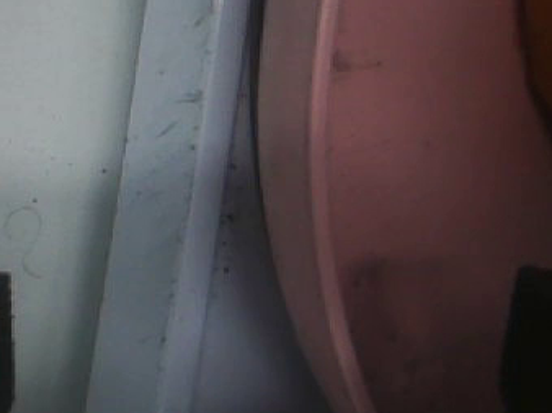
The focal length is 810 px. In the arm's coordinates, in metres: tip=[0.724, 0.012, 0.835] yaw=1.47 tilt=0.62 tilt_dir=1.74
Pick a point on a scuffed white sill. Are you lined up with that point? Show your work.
Scuffed white sill: at (180, 168)
Going straight down, the gripper lands at: (44, 189)
Offset right in the picture ≈ 0.013 m
Offset up in the picture ≈ 0.011 m
Picture right, in the arm's axes = (cos(yaw), sin(yaw)) = (cos(1.47), sin(1.47)) = (0.101, 0.995)
Picture up, in the arm's axes = (-sin(yaw), cos(yaw)) = (-0.995, 0.101)
Move = offset right × picture right + offset up × picture up = 0.013 × (0.101, 0.995) + 0.011 × (-0.995, 0.101) = (-0.010, 0.014) m
Target = tip + move = (0.724, 0.012) + (-0.010, 0.014) = (0.714, 0.026) m
Length of the move = √((-0.010)² + 0.014²) = 0.017 m
Lined up (within 0.02 m)? 0.017 < 0.02, so yes
